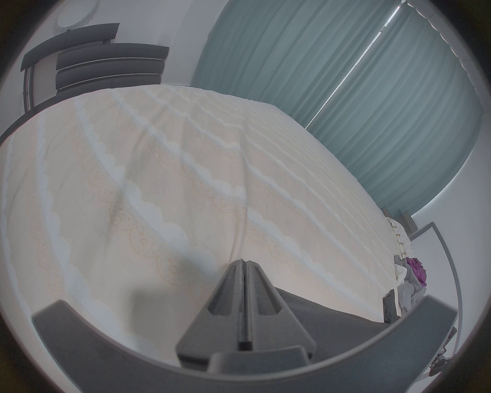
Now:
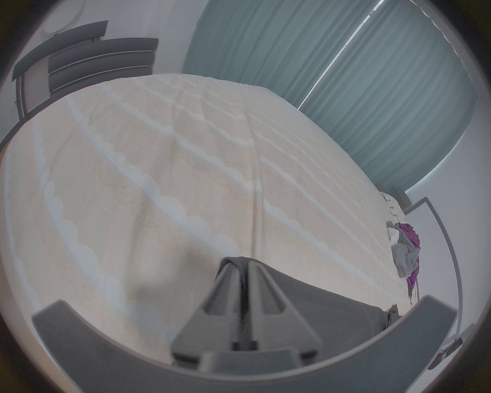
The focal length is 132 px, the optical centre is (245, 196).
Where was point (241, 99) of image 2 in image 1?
[241, 118]
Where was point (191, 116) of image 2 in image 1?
[162, 145]
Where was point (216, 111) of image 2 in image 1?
[203, 135]
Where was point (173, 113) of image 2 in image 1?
[138, 142]
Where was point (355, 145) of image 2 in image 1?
[363, 168]
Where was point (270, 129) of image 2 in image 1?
[273, 160]
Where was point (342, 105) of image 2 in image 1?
[351, 126]
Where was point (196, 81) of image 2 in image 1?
[190, 94]
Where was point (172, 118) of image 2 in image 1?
[134, 150]
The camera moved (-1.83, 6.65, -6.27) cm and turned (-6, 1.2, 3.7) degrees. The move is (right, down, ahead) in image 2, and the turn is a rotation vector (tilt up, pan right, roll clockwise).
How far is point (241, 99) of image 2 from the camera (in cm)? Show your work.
In image 1: (241, 118)
Lens distortion: too large to triangulate
Depth ≈ 35.8 cm
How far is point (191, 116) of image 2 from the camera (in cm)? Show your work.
In image 1: (162, 145)
Lens distortion: too large to triangulate
Depth ≈ 19.6 cm
